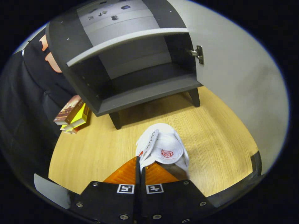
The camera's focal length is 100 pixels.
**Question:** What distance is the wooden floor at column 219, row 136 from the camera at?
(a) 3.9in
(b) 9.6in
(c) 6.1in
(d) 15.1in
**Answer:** (b) 9.6in

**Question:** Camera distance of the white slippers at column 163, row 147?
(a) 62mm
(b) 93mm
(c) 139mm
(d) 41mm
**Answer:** (c) 139mm

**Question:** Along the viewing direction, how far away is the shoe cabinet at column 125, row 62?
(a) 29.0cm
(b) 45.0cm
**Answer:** (b) 45.0cm

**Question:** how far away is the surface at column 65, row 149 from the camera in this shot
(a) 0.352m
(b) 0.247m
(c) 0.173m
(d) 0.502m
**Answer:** (a) 0.352m

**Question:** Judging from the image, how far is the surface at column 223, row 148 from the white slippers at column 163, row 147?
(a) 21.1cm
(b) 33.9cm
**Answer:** (a) 21.1cm

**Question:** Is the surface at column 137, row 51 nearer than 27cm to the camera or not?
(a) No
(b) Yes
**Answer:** (a) No

